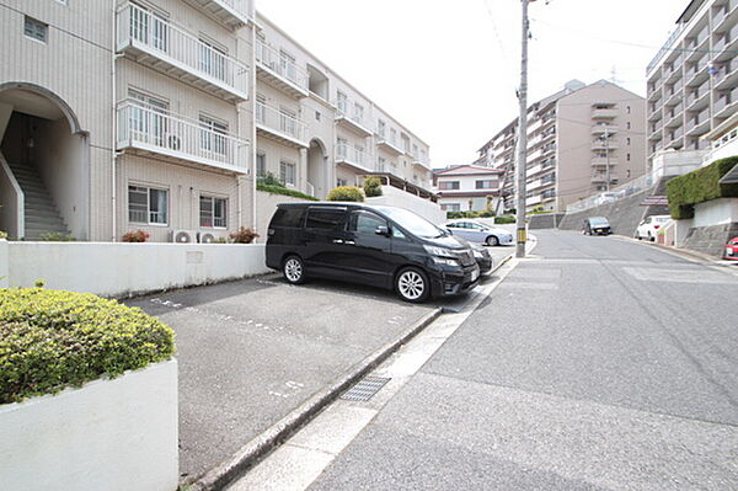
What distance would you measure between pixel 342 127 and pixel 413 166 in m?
14.4

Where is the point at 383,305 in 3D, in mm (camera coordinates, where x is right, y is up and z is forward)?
(251, -1071, 6887)

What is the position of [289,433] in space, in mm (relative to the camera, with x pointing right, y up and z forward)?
(-602, -1429, 2941)

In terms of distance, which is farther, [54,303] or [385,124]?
[385,124]

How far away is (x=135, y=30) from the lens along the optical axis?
10977 millimetres

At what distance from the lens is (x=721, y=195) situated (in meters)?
14.7

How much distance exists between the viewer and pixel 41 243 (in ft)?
18.6

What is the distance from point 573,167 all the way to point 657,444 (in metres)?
62.7

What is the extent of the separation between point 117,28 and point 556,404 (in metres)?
13.6

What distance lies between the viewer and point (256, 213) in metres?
15.3

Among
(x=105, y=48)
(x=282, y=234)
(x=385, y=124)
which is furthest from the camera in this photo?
(x=385, y=124)

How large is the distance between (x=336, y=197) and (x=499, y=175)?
4588 centimetres

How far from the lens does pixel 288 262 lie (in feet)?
28.2

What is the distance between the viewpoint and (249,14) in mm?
15164

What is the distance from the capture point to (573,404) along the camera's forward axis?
132 inches

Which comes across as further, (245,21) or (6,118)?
(245,21)

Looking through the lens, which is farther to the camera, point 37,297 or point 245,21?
point 245,21

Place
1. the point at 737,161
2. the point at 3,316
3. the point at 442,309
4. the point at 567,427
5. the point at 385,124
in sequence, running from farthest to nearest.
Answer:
the point at 385,124 > the point at 737,161 > the point at 442,309 > the point at 567,427 > the point at 3,316

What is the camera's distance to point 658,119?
1882 inches

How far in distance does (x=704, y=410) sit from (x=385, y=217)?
5.42 m

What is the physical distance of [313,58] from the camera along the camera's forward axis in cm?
2073

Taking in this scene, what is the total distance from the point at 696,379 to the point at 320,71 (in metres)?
21.4

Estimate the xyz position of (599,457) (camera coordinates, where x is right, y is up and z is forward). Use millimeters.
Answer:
(1538, -1411, 2584)
